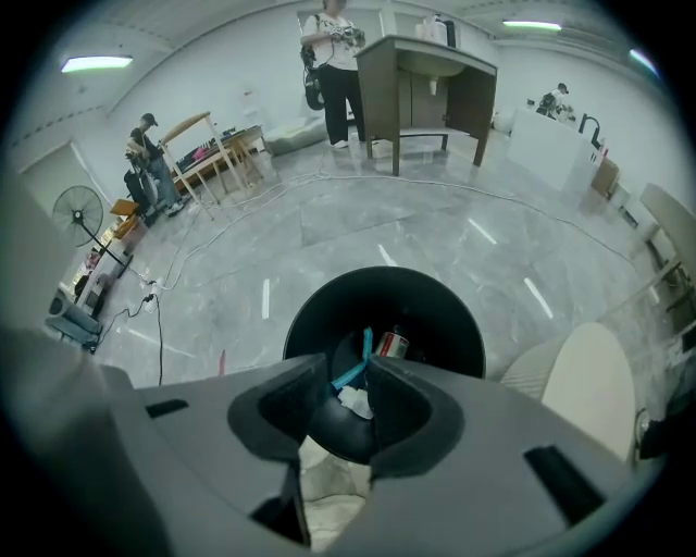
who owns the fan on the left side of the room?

Can't tell who owns the fan from a photo.

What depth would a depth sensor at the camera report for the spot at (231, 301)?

52.7 cm.

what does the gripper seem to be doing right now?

It looks like it's dropping trash into a bin or picking it out.

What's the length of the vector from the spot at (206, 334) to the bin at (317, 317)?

54.1 cm.

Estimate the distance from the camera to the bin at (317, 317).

22.6 cm.

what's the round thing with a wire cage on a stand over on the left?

an electric fan

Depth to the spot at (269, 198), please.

95.6 cm.

